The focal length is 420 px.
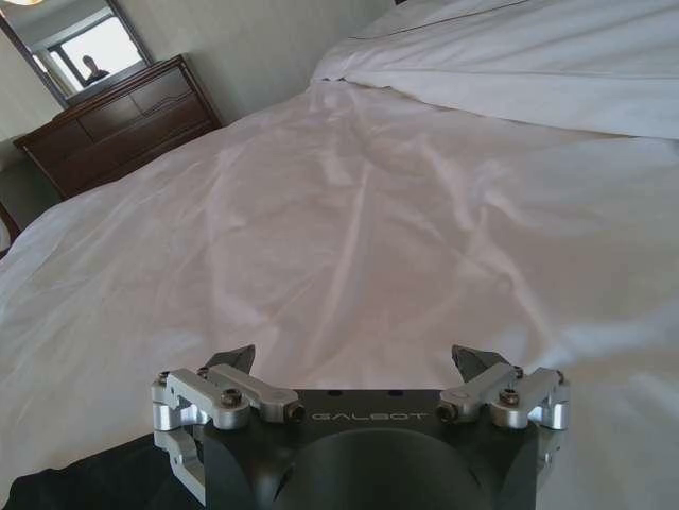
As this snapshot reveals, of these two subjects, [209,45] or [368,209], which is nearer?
[368,209]

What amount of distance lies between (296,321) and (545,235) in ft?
0.709

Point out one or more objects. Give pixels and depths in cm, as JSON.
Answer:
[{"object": "T-shirt", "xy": [84, 483], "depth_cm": 31.8}]

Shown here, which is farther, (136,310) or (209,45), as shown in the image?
(209,45)

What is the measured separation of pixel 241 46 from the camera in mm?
2936

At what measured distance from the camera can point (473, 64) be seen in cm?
54.3

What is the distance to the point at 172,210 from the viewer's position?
0.766 metres

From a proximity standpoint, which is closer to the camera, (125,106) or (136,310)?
(136,310)

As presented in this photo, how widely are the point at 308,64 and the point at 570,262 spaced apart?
3.170m

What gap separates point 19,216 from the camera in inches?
98.64

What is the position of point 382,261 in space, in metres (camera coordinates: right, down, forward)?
(0.044, 0.003, 0.389)

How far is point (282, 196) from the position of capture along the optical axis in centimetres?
60.2

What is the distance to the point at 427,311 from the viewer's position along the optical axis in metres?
0.309

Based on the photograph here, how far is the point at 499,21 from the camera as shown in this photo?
545mm

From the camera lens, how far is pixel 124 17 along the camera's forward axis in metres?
2.696

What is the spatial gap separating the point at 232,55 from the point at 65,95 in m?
1.159

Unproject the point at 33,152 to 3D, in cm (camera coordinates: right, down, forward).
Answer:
(-184.0, -64.8, 251.8)

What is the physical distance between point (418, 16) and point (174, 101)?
2.014 meters
